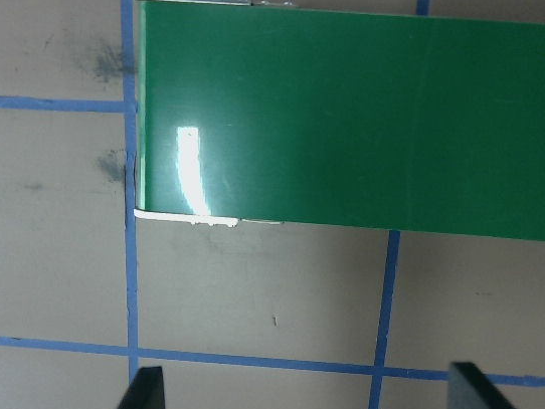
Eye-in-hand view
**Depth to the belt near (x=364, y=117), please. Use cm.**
33.1 cm

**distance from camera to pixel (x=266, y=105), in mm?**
332 mm

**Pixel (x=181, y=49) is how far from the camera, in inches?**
12.9 in

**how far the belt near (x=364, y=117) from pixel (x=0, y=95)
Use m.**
0.318 m

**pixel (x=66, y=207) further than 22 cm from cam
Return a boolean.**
True

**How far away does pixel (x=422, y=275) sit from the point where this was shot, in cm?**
42.6 cm

